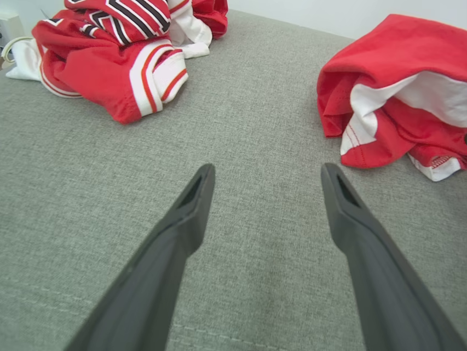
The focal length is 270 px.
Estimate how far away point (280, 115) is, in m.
0.220
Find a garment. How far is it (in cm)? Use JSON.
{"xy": [433, 60], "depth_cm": 16.2}
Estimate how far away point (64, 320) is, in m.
0.125
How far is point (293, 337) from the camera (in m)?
0.132
